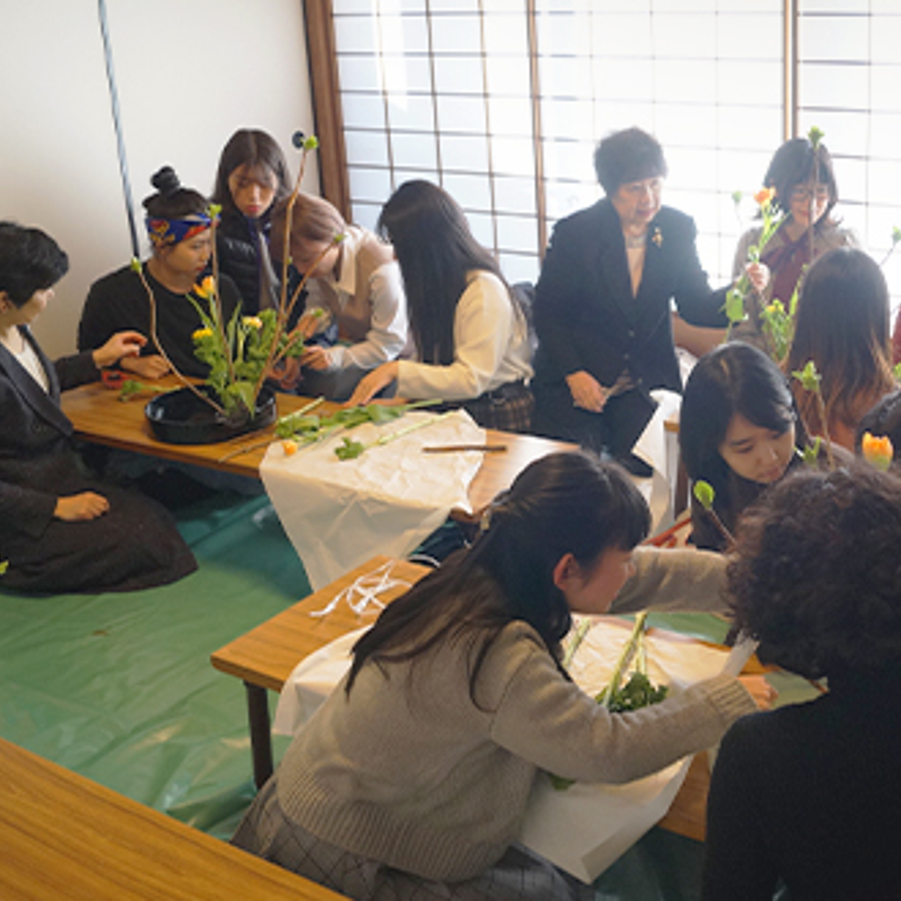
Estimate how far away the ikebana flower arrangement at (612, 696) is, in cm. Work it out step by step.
Opposite edges: (586, 620), (566, 790)
Real size ≈ 29.0 cm
Size in the image = √((586 − 566)² + (790 − 620)²) = 171 px
Focal length ≈ 1140 px
Distance = focal length × real size / size in the image = 1140 × 29.0 / 171 = 193.3 cm
